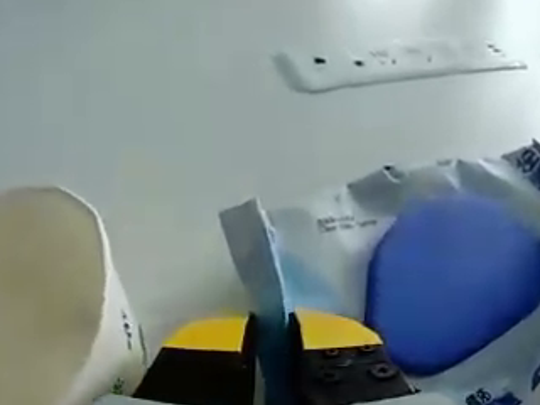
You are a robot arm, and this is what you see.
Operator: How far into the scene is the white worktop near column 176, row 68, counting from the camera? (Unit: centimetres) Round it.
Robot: Roughly 27 cm from the viewpoint.
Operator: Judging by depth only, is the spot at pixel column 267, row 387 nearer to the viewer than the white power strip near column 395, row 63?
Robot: yes
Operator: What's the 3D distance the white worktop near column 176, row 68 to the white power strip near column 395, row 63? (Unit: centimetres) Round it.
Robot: Estimated: 19 cm.
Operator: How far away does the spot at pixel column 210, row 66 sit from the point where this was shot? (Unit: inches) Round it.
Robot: 11 in, roughly.
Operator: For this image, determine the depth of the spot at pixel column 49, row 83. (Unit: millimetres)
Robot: Estimated at 255 mm.
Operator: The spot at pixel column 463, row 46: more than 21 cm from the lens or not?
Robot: yes
